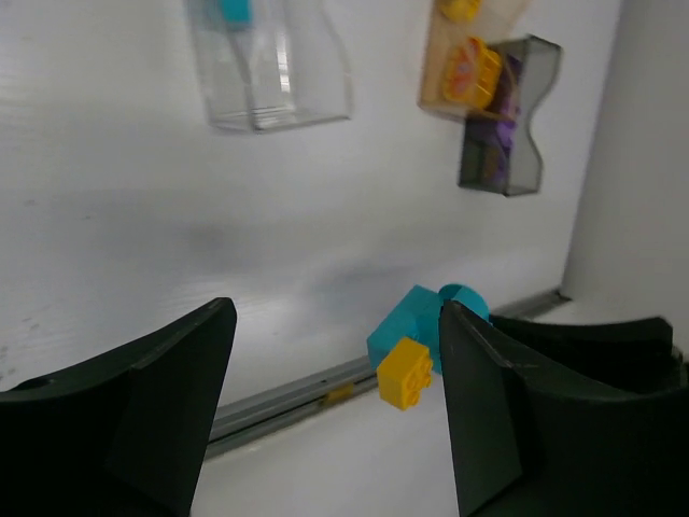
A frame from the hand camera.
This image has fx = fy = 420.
Which is closer to where the photo was taken from, the point at (x=155, y=15) or the point at (x=489, y=471)?
Answer: the point at (x=489, y=471)
How far does the point at (x=293, y=419) lie from the point of view of this shot?
Answer: Looks like 40.3 cm.
Which one is closer up, the point at (x=298, y=186) or the point at (x=361, y=345)?
Answer: The point at (x=298, y=186) is nearer.
Estimate how far from the lens the point at (x=301, y=116) is.
Answer: The camera is 33.4 cm from the point at (x=301, y=116).
Given 7.6 cm, is the point at (x=480, y=350) nearer the camera than that?
Answer: No
I want to know how far the point at (x=298, y=186) is from the point at (x=293, y=419).
Answer: Estimated: 21.9 cm.
